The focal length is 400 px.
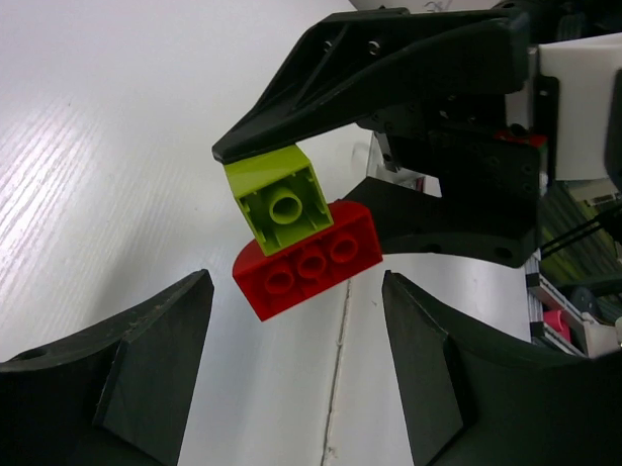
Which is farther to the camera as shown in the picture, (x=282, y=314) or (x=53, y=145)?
(x=282, y=314)

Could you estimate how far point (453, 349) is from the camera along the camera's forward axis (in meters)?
0.078

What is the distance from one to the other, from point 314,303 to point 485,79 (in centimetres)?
31.1

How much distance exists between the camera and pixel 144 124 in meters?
0.331

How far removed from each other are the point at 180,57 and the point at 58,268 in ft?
0.739

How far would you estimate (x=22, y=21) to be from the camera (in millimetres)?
287

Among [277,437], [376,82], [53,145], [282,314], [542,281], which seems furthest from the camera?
[542,281]

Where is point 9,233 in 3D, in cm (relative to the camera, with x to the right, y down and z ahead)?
(-19.1, 0.0, 25.0)

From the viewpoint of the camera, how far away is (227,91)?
0.403 m

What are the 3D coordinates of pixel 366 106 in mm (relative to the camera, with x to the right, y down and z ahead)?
(22, -49, 154)

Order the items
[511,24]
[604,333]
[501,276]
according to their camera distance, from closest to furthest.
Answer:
[511,24] → [501,276] → [604,333]

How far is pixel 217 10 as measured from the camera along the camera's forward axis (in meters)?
0.423

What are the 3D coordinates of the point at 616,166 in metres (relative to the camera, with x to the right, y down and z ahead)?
(0.112, -0.024, 0.143)

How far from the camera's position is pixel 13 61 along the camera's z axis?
0.276 meters

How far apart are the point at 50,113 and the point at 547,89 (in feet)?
1.018

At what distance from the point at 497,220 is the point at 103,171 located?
27.3 cm

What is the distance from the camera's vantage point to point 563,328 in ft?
2.851

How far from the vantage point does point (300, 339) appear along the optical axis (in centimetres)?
38.7

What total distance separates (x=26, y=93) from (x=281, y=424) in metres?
0.326

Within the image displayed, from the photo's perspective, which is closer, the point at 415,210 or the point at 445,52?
the point at 445,52

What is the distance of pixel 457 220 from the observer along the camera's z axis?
0.637 feet

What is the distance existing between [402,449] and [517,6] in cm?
42.9
